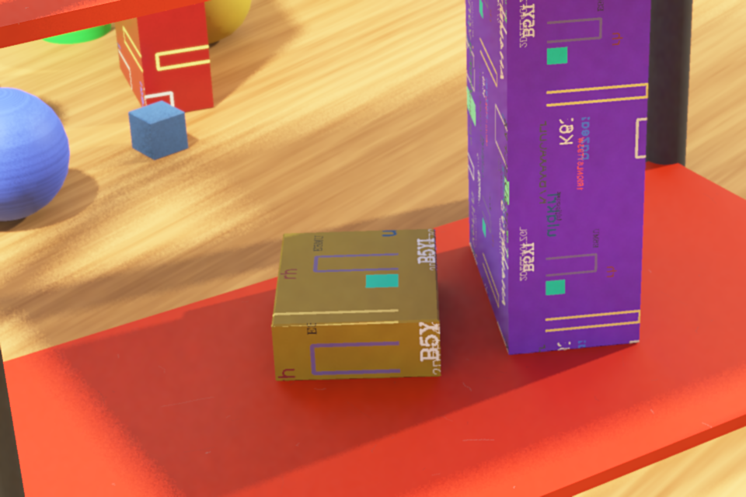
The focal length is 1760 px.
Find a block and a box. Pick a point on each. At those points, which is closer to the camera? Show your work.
Block: at (158, 130), depth ~ 94.0 cm
Box: at (357, 306), depth ~ 72.9 cm
Compare the depths: 72.9 < 94.0
Closer to the camera: box
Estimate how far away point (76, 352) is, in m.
0.759
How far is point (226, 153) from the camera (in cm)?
95.0
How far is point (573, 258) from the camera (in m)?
0.723
